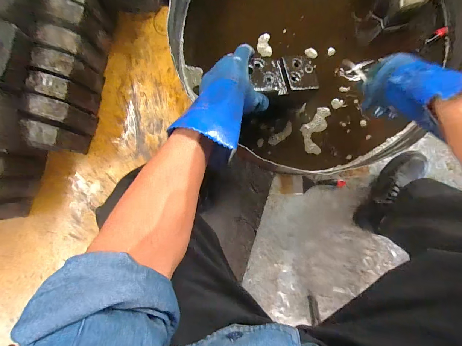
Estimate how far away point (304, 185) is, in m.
0.758
